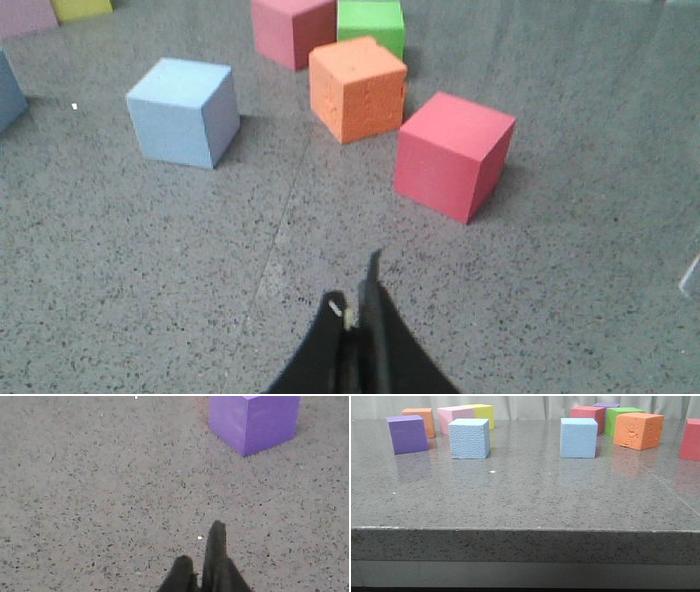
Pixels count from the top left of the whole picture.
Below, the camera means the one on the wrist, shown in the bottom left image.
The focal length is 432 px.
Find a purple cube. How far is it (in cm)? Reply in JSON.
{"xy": [255, 406], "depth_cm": 36.0}
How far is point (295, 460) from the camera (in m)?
0.386
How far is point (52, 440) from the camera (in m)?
0.405
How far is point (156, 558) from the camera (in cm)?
29.7
